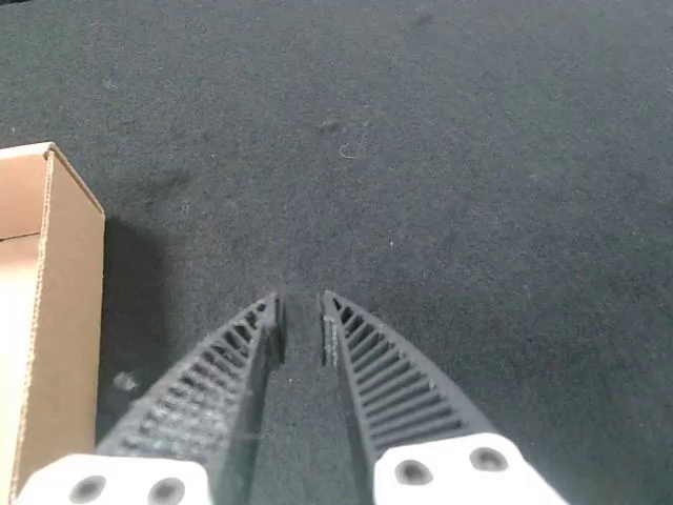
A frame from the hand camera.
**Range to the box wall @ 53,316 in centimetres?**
Looks like 16.7 centimetres.

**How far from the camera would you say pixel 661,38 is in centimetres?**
Close to 28.6 centimetres.

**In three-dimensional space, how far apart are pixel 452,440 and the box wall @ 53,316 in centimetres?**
That's roughly 14.5 centimetres.

